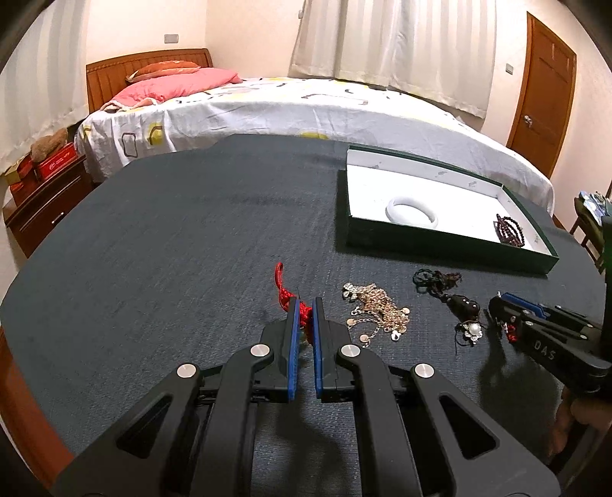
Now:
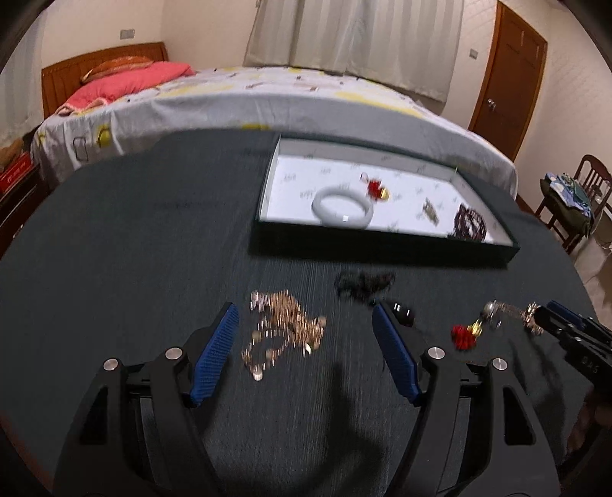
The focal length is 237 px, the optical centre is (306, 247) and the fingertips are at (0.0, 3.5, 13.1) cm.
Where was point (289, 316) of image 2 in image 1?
[379, 305]
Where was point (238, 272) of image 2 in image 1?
[328, 264]
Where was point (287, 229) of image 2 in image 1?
[375, 228]
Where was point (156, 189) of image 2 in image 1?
[230, 184]
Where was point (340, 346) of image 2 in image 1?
[421, 333]
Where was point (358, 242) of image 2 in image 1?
[431, 244]
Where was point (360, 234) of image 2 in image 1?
[436, 237]
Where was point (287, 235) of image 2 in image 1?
[373, 234]
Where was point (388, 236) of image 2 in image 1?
[456, 241]
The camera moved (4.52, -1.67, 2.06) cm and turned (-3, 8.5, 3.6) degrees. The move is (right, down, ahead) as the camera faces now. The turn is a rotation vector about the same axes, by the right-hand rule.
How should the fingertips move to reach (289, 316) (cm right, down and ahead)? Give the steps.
Same point in image 1: (379, 305)
Lens distortion: too large to triangulate
Depth: about 16.5 cm
Right of the camera: about -1.2 cm
Down from the camera: about 5.0 cm
Offset = (right, down, depth) - fingertips = (-1.2, 5.0, 16.5) - (0.0, 3.5, 13.1) = (-1.2, 1.5, 3.4) cm
Would closing now pinch that exact spot? no
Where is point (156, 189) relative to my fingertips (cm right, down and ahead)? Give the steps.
Same point in image 1: (230, 184)
Lens distortion: too large to triangulate
Depth: about 26.1 cm
Right of the camera: about -19.9 cm
Down from the camera: about -7.7 cm
Offset = (right, down, depth) - fingertips = (-19.9, -7.7, 26.1) - (0.0, 3.5, 13.1) = (-19.9, -11.2, 13.0) cm
Would closing now pinch that exact spot? no
